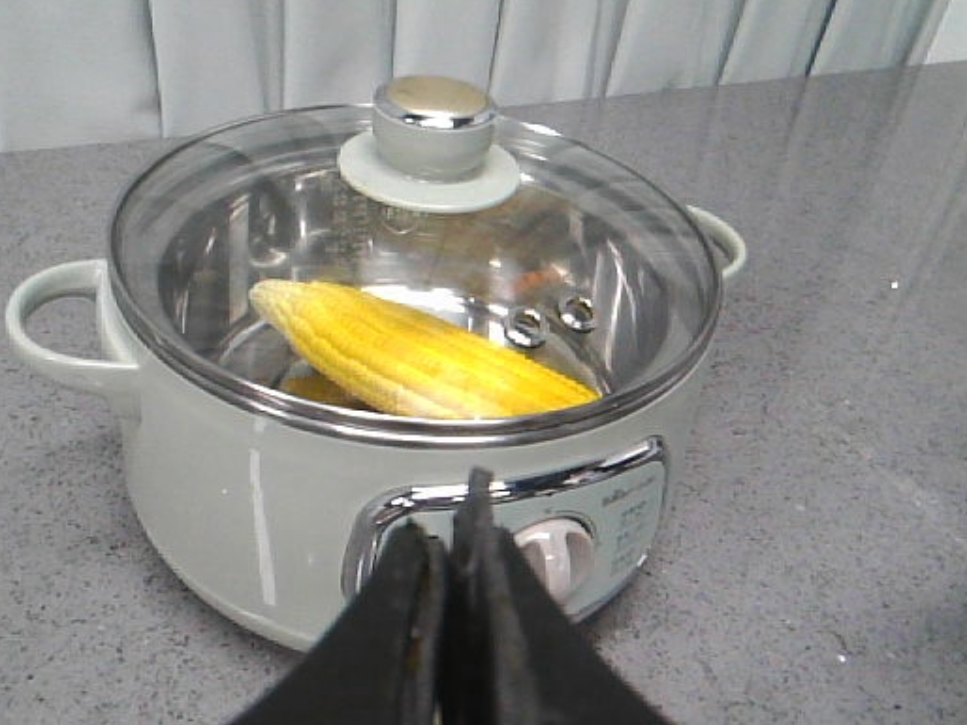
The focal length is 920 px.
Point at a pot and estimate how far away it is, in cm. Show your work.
Position in the image: (461, 211)
Edges: (111, 230), (660, 512)
Apparent size = √((660 - 111)² + (512 - 230)²) = 617 px
True size ≈ 22.6 cm
Distance = focal length × true size / apparent size = 920 × 22.6 / 617 = 33.7 cm
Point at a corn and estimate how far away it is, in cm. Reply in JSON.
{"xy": [390, 353], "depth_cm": 38.2}
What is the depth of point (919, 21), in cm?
100.6
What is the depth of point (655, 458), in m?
0.320
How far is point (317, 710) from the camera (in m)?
0.073
